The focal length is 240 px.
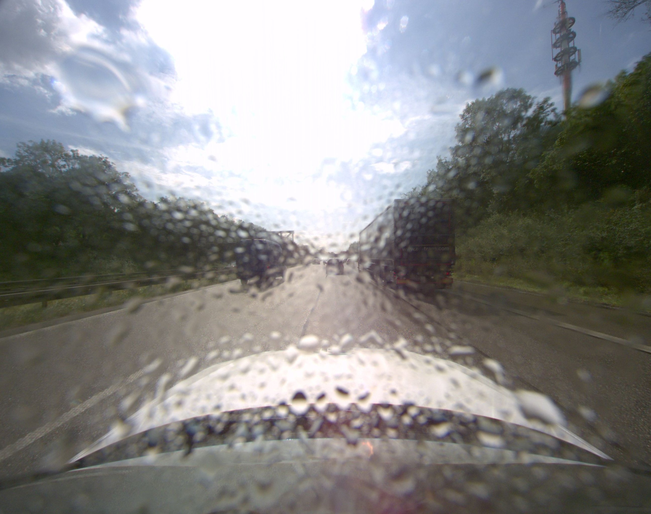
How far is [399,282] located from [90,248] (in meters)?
46.2

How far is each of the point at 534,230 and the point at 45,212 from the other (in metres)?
49.0

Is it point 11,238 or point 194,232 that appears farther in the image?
point 194,232

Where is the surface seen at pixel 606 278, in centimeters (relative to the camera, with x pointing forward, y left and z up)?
(1027, -1166, -94)

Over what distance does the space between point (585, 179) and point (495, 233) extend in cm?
744

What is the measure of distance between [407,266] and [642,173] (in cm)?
1502

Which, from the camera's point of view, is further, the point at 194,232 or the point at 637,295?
the point at 194,232

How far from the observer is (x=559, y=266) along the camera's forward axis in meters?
11.8

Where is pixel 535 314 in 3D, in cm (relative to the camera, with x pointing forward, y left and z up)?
(631, -534, -152)

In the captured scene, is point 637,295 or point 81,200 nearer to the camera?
point 637,295

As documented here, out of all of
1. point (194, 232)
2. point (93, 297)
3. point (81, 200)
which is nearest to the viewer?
point (93, 297)

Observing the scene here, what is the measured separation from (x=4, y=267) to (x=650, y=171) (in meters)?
52.6

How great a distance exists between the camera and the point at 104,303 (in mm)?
8115

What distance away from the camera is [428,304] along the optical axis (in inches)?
311

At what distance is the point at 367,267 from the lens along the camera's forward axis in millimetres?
20509

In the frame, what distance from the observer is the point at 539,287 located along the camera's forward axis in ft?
40.9

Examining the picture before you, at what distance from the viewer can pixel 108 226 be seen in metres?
39.9

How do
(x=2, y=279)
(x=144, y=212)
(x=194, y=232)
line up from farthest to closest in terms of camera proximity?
(x=194, y=232) → (x=144, y=212) → (x=2, y=279)

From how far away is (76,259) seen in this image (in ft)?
108

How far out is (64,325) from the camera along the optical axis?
19.4 feet

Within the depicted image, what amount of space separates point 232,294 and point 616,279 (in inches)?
621

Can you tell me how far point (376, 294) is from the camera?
1057cm

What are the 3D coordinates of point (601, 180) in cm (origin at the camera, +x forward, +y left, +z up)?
(1809, -2019, 547)
